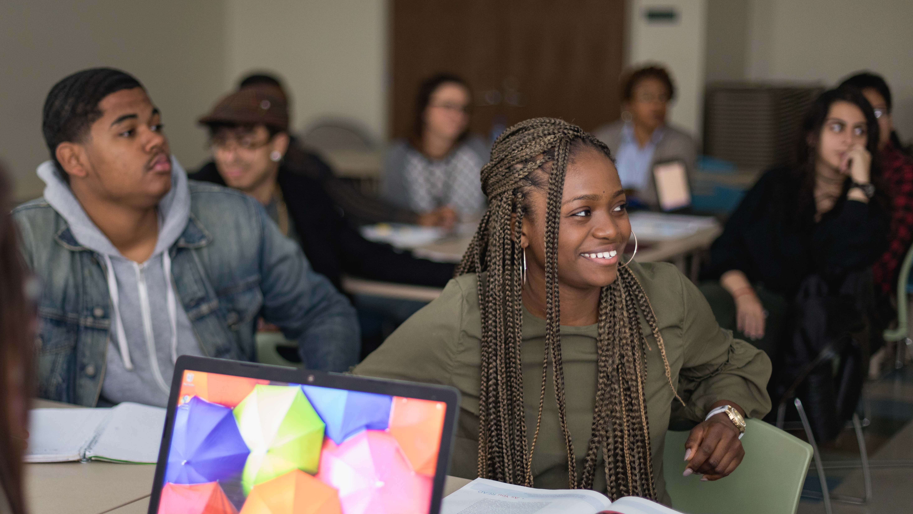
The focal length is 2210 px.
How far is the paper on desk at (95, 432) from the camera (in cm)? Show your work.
Edge pixels: (30, 432), (162, 432)
Physical size ≈ 19.5 cm
Apparent size = 162 − 30 = 132 px
Depth = focal length × physical size / apparent size = 2210 × 19.5 / 132 = 326.5 cm
